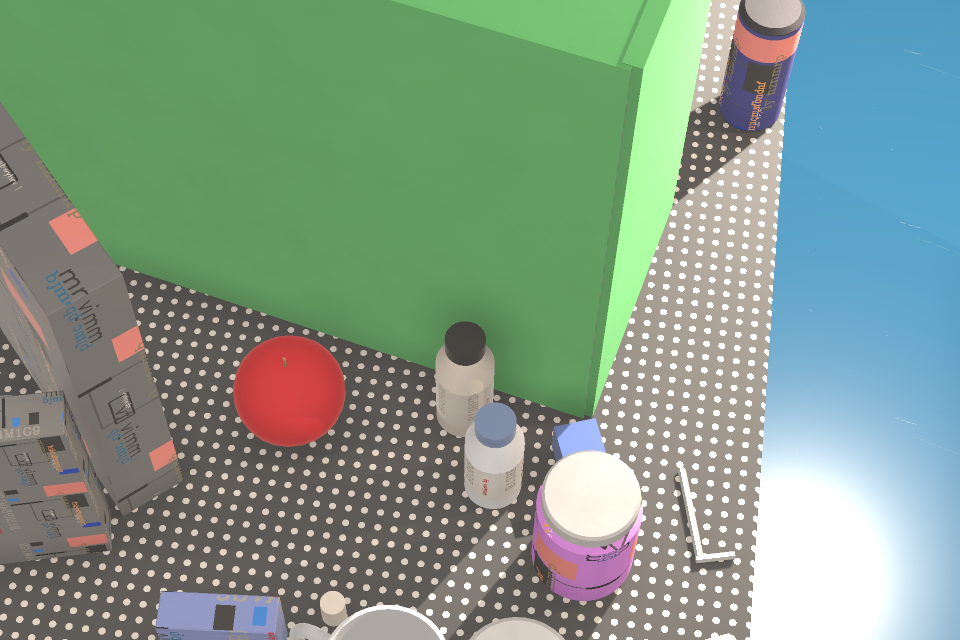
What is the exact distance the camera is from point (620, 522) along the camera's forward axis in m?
1.203

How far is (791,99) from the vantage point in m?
2.311

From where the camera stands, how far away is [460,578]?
129.7 cm

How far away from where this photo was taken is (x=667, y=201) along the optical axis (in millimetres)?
1413

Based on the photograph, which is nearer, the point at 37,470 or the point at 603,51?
the point at 603,51

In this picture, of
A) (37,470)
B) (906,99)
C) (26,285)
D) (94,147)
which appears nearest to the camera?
(26,285)

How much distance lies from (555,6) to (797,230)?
1.232 meters

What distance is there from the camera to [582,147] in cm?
107.9

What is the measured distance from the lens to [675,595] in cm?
129.3

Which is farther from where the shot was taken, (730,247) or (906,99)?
(906,99)

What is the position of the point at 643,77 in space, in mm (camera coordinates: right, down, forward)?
(94, -140, 1014)

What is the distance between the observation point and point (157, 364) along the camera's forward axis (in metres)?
1.386

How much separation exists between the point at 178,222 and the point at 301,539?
25.8 cm

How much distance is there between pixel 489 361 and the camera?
50.87 inches

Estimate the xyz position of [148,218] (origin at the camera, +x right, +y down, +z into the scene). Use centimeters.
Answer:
(-25.4, -7.8, 135.0)

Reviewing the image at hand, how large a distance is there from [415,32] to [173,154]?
0.936ft

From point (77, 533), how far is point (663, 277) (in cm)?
50.6
